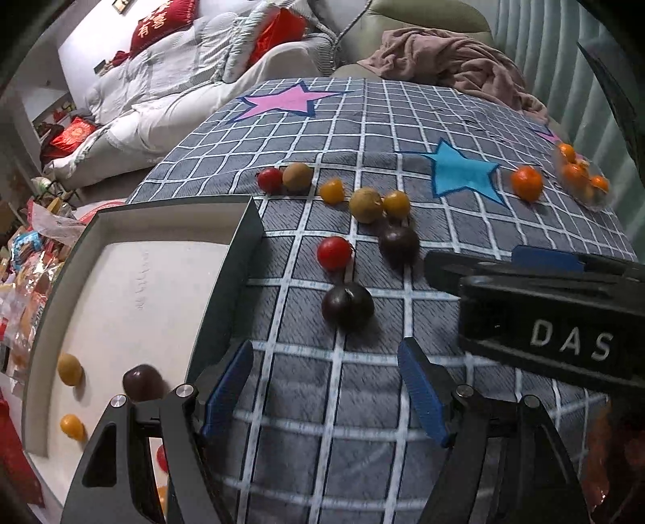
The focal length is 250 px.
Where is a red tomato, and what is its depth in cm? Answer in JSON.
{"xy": [334, 253], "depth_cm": 15.3}
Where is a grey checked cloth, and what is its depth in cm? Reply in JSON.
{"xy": [403, 133], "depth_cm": 26.8}
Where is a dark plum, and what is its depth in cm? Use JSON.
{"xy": [347, 304], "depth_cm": 13.1}
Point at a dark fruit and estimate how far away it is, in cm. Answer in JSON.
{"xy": [142, 382], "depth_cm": 10.4}
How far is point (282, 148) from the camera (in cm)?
25.9
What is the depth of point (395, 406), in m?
0.116
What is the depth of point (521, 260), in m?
0.127
